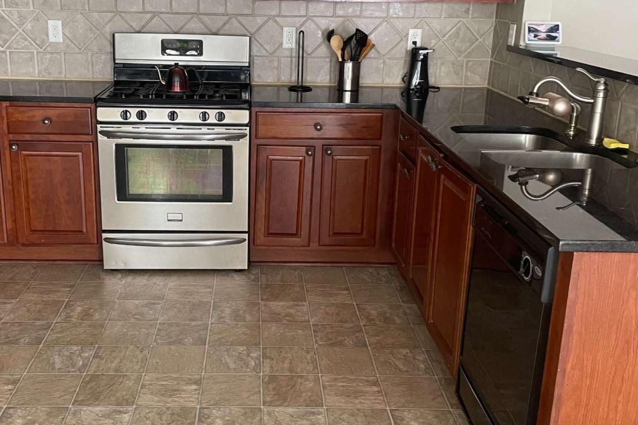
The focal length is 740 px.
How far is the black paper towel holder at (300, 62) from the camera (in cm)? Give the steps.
Edges: (299, 29), (307, 92)
Real size ≈ 35.0 cm
Size in pixels = √((307 - 299)² + (92 - 29)²) = 64 px
Depth = focal length × real size / size in pixels = 740 × 35.0 / 64 = 404.7 cm
